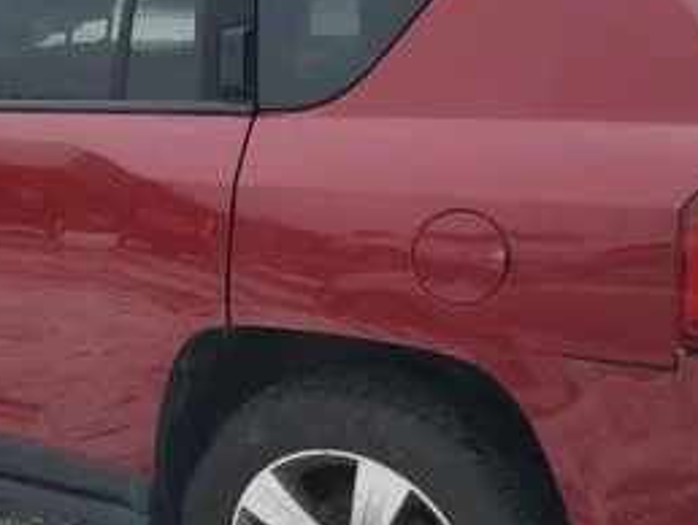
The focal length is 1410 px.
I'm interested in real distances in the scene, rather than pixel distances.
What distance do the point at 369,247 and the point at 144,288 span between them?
1.69 feet

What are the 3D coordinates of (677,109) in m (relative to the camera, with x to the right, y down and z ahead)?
(0.55, -0.26, 2.47)

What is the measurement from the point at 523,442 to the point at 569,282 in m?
0.41

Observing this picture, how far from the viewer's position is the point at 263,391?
9.44 feet

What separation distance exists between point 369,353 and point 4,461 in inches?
37.7

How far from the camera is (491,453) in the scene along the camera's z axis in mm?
2641

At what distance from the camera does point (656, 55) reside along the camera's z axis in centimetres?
251

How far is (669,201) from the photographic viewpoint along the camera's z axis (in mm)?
2404

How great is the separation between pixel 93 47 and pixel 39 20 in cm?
19

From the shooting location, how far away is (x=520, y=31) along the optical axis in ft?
8.51

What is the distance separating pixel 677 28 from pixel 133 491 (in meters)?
1.45

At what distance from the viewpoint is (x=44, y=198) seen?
115 inches

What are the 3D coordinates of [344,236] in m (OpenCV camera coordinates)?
(-0.01, -0.05, 2.61)

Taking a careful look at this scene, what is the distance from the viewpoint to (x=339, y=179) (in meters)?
2.63

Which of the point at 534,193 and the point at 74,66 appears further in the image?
the point at 74,66

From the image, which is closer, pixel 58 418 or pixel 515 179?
pixel 515 179

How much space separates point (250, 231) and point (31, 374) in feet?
2.26

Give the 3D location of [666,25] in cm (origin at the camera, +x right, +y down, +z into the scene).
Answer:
(54, -41, 252)

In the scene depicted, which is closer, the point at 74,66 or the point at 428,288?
the point at 428,288

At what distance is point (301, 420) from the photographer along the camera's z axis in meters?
2.75

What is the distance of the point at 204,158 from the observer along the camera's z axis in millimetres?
2769
